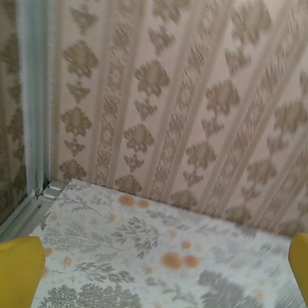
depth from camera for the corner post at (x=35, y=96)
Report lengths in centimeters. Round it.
50 cm

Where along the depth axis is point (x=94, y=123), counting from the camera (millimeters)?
548 mm

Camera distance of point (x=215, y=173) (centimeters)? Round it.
57 cm

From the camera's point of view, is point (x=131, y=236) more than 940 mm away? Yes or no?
No

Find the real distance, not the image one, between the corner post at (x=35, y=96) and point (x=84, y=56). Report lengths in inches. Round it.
5 in

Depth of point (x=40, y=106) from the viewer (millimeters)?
519 mm

